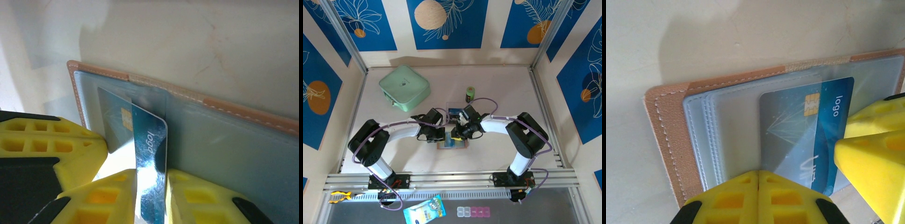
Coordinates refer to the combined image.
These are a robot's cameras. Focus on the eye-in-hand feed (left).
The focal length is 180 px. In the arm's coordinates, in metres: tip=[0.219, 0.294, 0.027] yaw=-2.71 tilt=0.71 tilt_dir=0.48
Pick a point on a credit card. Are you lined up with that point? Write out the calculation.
Credit card: pixel (149, 140)
Going straight down, the gripper lands at: (152, 175)
Error right in the picture ≈ -0.004 m
Error up in the picture ≈ 0.020 m
Picture right, in the arm's axes = (cos(yaw), sin(yaw)) = (cos(-2.71), sin(-2.71)) = (-0.908, -0.418)
Picture up, in the arm's axes = (-sin(yaw), cos(yaw)) = (0.418, -0.908)
Move = error right × picture right + error up × picture up = -0.004 × (-0.908, -0.418) + 0.020 × (0.418, -0.908) = (0.012, -0.016) m
New position = tip + move = (0.219, 0.294) + (0.012, -0.016) = (0.231, 0.278) m
Distance to move = √(0.012² + (-0.016)²) = 0.02000 m
Lined up (within 0.02 m)? 0.02000 ≥ 0.02, so no
